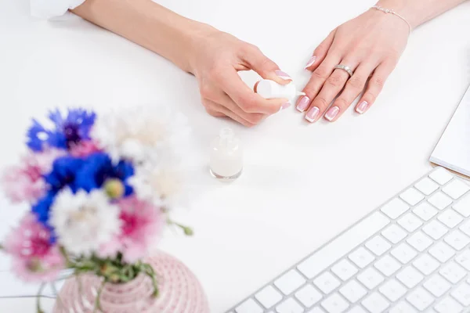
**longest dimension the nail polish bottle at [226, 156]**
Approximately 47 millimetres.

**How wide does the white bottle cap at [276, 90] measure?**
Approximately 13 millimetres.

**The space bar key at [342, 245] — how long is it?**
Approximately 84 millimetres.

